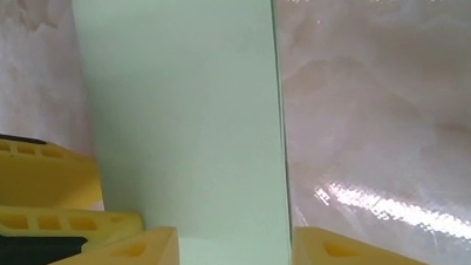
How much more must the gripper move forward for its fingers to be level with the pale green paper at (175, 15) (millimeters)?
About 80mm along the axis.
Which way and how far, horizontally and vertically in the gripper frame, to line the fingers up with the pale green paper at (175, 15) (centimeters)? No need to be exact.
Move 2cm left and 2cm up.
